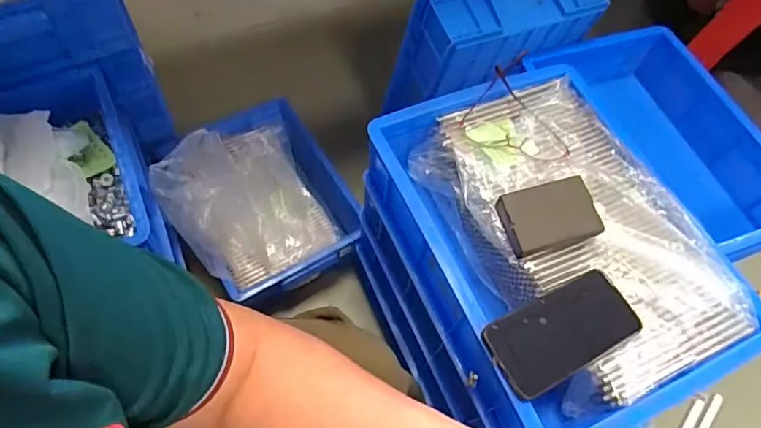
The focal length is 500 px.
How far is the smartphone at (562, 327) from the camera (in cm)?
49.8
